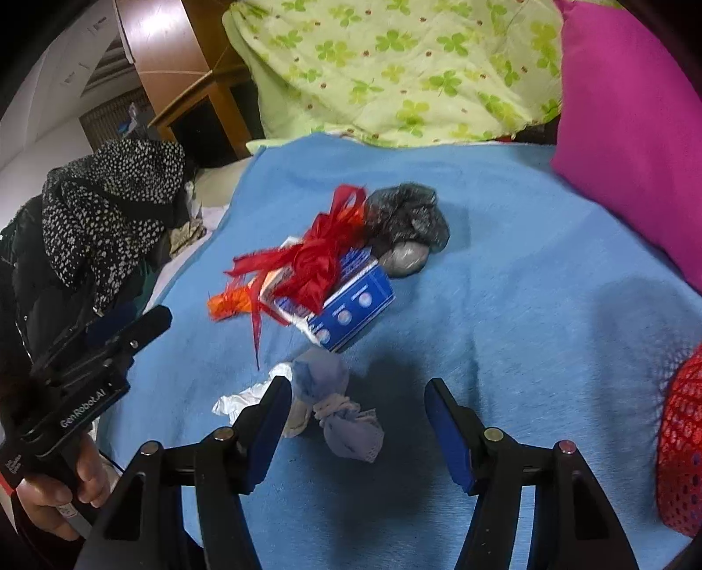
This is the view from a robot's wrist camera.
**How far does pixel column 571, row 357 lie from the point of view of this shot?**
6.2 inches

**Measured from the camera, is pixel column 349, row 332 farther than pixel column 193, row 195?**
no

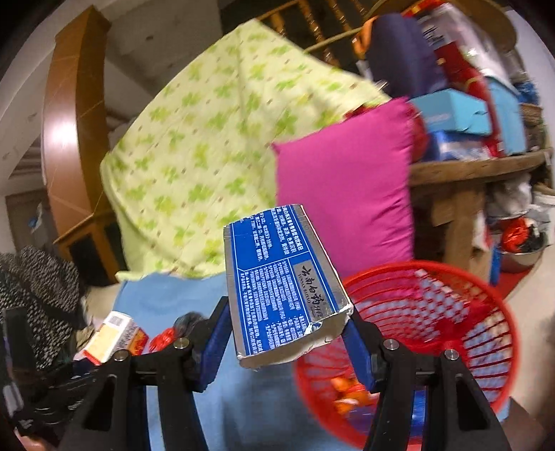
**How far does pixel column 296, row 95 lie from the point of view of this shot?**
26.4 inches

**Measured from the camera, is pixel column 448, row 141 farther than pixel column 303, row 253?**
yes

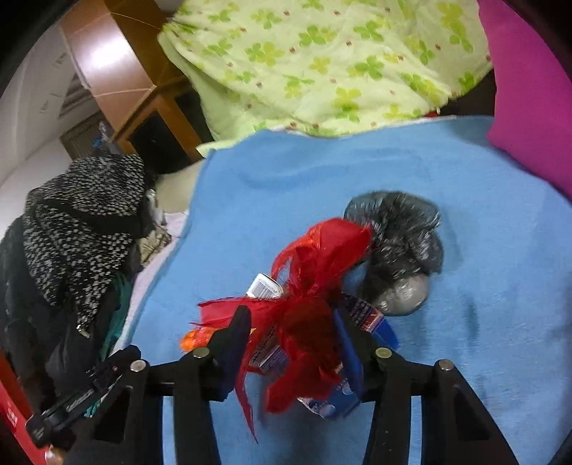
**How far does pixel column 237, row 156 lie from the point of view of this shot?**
19.1 inches

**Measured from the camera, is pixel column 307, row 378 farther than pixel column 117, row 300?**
no

